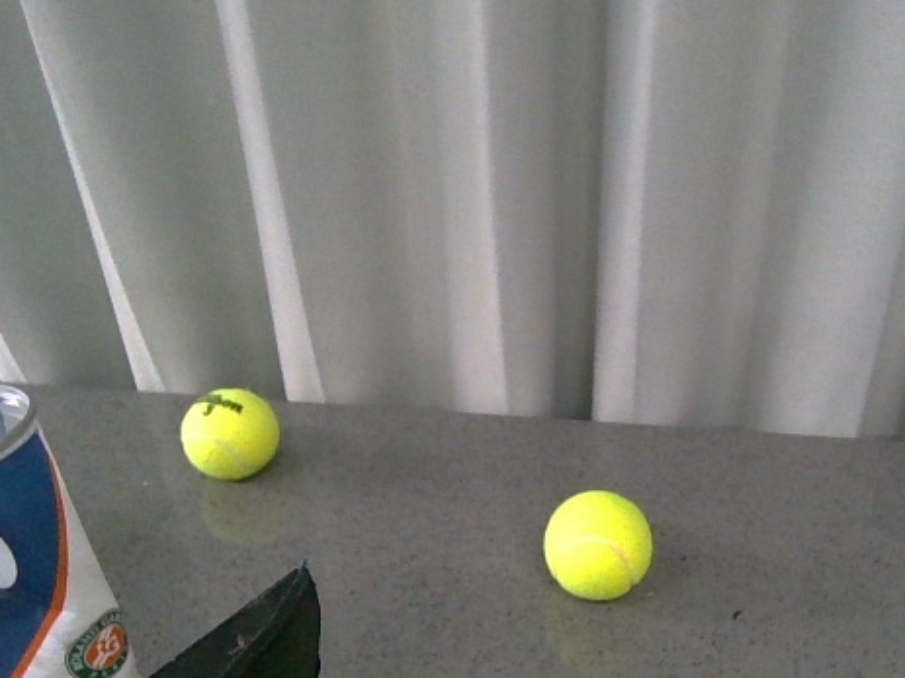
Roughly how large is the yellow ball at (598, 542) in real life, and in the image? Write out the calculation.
True size ≈ 6.5 cm
Edges: (598, 491), (598, 598)
Apparent size = 598 - 491 = 107 px
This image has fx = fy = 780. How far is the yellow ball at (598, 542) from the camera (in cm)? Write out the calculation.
Distance = focal length · true size / apparent size = 780 · 6.5 / 107 = 47.4 cm
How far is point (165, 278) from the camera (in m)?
0.66
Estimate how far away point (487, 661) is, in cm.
44.8
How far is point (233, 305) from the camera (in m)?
0.69
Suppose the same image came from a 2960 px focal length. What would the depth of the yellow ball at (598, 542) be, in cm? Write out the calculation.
Distance = focal length · true size / apparent size = 2960 · 6.5 / 107 = 179.8 cm
